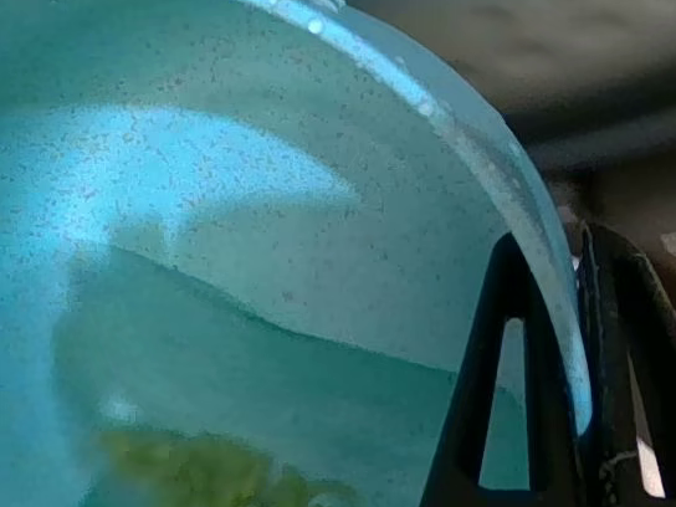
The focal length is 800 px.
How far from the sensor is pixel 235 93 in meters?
0.148

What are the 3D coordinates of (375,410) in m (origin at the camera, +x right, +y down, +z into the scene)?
(0.008, 0.032, 0.164)

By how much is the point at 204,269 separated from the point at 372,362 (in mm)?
39

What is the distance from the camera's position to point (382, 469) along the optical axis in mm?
161

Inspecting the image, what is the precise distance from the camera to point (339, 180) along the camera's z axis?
153 mm

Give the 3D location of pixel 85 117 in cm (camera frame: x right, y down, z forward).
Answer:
(-4.4, -2.4, 15.5)

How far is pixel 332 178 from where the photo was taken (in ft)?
0.505

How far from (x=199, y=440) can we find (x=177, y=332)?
0.022 metres

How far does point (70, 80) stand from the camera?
0.478ft

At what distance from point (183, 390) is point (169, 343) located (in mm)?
10

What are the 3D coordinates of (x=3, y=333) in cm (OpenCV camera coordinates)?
(-6.3, 1.6, 16.7)

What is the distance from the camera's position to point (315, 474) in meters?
0.163

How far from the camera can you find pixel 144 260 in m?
0.173

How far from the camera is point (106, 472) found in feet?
0.550

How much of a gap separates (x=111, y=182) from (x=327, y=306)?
48mm

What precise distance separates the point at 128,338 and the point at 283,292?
1.28 inches

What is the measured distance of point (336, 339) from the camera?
169 millimetres

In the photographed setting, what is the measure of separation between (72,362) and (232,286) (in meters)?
0.034
